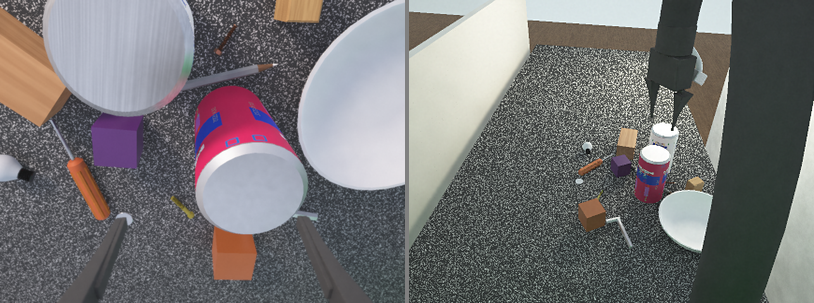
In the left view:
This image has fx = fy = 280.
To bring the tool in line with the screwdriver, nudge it left.
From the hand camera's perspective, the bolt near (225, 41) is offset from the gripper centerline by 4.5 cm up.
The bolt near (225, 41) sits 23.2 cm from the camera.
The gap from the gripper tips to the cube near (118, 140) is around 15.6 cm.
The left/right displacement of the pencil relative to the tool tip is 1.4 cm to the right.
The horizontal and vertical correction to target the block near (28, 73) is 13.2 cm to the left and 2.7 cm up.
